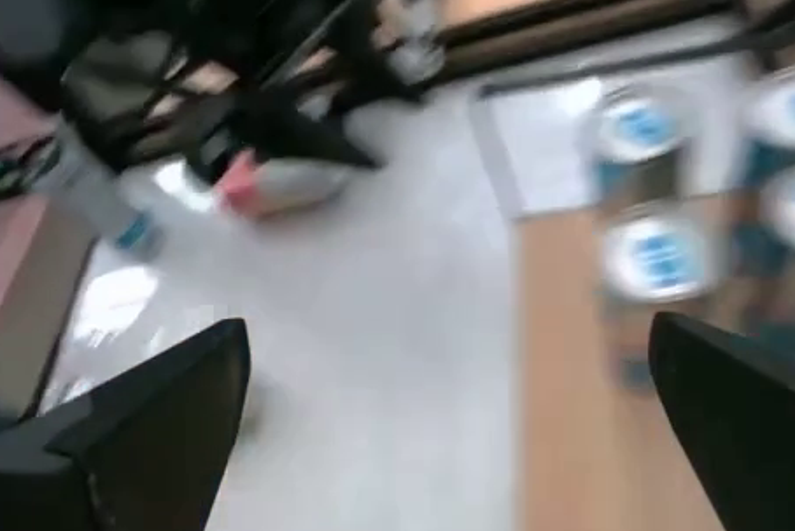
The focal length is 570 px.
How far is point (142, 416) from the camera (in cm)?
6.8
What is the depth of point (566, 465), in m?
0.347
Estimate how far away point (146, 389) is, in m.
0.073
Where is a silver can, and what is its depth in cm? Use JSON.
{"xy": [643, 123], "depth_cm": 29.3}
